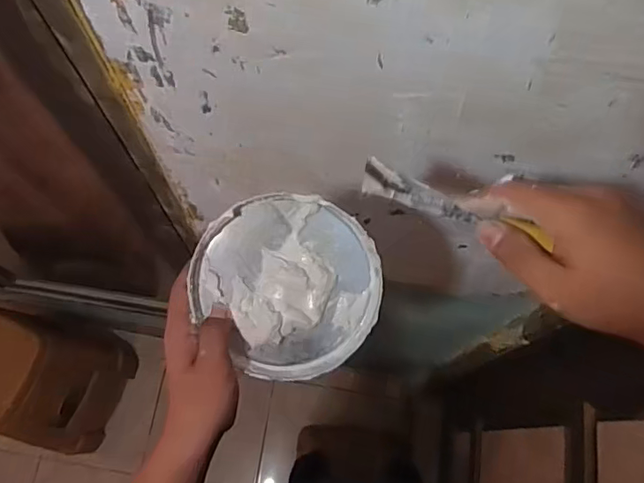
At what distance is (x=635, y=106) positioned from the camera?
431mm

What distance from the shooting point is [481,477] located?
1.34 meters

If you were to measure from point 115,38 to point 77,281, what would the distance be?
4.653 feet

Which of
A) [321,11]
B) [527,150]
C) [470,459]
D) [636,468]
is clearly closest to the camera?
[321,11]

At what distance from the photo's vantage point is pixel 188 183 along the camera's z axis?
691 mm

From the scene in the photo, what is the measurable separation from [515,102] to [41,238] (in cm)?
152.8

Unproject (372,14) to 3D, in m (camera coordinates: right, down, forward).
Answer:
(0.034, -0.158, 0.381)

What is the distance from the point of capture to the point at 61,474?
1.75 m

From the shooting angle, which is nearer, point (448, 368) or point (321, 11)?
point (321, 11)

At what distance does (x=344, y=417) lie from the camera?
1724mm

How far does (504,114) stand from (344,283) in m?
0.20

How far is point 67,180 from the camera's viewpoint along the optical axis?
143.8cm

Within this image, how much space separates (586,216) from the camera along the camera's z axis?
319 millimetres

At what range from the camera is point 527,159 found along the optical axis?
0.53 meters

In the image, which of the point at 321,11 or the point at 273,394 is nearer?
the point at 321,11

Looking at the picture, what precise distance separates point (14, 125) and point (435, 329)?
1.20 m

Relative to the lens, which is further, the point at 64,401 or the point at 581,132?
the point at 64,401

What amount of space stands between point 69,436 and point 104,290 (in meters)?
0.45

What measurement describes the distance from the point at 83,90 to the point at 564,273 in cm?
46.0

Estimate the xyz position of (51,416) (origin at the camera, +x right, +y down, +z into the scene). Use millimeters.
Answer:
(-785, 508, 1512)

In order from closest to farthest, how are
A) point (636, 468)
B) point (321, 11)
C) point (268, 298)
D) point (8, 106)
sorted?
point (321, 11)
point (268, 298)
point (636, 468)
point (8, 106)

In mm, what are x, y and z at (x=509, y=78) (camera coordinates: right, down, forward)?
(142, -124, 423)

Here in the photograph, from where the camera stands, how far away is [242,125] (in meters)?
0.54
